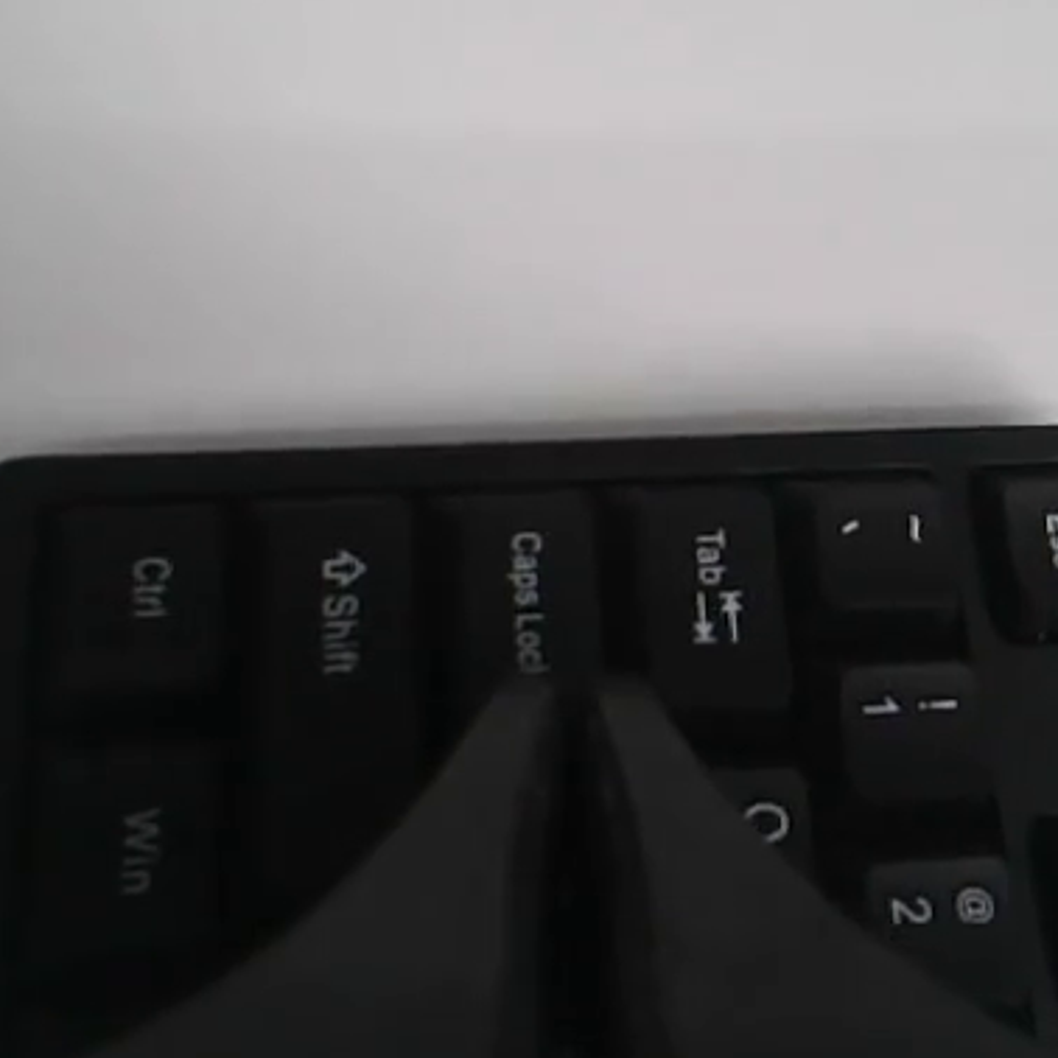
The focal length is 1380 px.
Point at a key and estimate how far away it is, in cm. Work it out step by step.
Pixel: (141, 569)
Opposite edges: (138, 508), (138, 701)
Size in the image = 701 - 508 = 193 px
Physical size ≈ 2.0 cm
Depth = focal length · physical size / size in the image = 1380 · 2.0 / 193 = 14.3 cm
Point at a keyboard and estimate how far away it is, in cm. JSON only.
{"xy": [177, 675], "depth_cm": 13.4}
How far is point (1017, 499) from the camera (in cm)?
14.8
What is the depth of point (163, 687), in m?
0.134
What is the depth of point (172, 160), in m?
0.173
